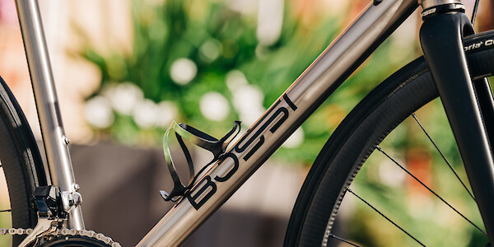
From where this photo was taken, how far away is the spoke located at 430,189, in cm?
96.9 cm
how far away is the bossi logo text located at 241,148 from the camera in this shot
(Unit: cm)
95.0 cm
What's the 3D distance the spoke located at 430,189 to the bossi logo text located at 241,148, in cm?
28.6 cm
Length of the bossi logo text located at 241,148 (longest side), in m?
0.208 m
